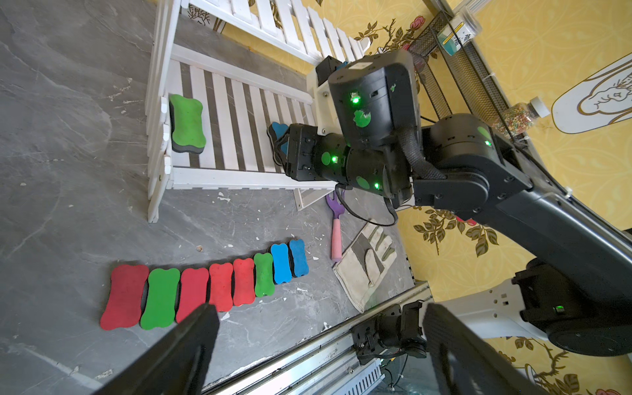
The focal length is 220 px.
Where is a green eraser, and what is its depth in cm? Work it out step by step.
Position in the image: (187, 137)
Edges: (186, 98), (189, 152)
Apparent size = √((189 - 186)² + (152 - 98)²) = 54 px
True size ≈ 7.1 cm
Depth = focal length · true size / apparent size = 220 · 7.1 / 54 = 28.9 cm
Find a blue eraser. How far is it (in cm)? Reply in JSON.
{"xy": [279, 251], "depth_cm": 44.7}
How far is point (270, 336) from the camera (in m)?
0.39
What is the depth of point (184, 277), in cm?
33.0
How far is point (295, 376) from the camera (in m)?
0.39
